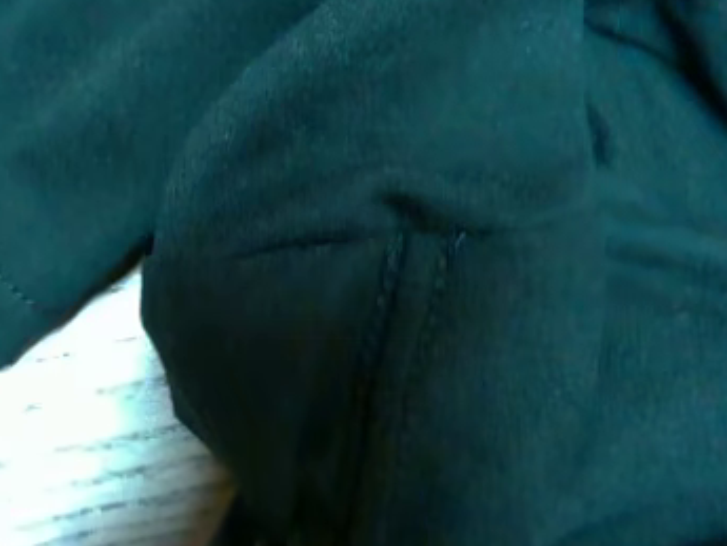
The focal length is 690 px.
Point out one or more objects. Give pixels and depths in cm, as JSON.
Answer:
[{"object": "black T-shirt", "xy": [449, 325], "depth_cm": 11.2}]

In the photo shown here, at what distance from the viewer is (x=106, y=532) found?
0.11 metres

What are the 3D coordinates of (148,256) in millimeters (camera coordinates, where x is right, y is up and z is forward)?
(-36, 3, 112)

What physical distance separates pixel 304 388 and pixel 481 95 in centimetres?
5.6

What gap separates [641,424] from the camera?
0.12 meters

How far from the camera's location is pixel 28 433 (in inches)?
4.40

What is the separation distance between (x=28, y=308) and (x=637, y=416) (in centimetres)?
10.2

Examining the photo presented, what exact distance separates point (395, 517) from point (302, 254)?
0.04 m

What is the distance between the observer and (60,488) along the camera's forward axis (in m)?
0.11

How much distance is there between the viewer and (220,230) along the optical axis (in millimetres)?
110

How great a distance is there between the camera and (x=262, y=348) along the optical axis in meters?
0.11

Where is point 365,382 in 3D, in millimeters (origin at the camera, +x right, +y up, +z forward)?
(0, -18, 111)

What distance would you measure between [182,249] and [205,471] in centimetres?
4.0

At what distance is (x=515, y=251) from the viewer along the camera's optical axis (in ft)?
0.38

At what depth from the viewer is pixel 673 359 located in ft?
0.40
